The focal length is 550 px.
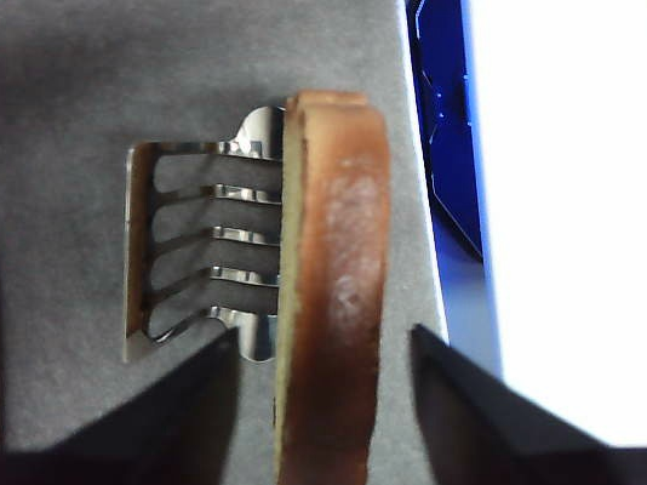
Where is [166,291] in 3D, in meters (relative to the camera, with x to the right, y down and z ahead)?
(-0.073, 0.023, 0.258)

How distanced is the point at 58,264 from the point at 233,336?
17.3cm

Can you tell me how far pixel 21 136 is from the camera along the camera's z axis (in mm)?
253

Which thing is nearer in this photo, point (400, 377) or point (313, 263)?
point (313, 263)

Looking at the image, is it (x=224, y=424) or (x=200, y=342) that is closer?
(x=224, y=424)

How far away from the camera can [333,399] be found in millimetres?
103

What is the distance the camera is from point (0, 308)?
272 mm

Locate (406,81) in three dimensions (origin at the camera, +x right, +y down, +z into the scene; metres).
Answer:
(0.035, -0.067, 0.229)

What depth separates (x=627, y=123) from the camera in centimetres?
23.3

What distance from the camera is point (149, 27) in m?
0.237

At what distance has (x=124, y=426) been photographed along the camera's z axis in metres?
0.087

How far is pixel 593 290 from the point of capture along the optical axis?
25.1 centimetres

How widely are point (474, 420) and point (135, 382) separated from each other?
0.723 feet

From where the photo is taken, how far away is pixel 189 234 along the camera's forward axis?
0.828 ft

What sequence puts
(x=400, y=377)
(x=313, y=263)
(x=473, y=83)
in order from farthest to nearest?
(x=400, y=377) → (x=473, y=83) → (x=313, y=263)

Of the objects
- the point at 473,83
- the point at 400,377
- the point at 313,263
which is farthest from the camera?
the point at 400,377

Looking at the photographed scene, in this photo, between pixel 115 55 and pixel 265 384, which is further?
pixel 265 384

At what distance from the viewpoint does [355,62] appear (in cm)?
22.9

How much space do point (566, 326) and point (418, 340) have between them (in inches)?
6.46

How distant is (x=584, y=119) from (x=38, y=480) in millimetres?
239

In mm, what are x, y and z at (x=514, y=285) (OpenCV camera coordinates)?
(88, 20, 253)

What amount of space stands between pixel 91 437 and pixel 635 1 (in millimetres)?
249

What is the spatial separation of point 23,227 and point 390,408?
0.193 metres
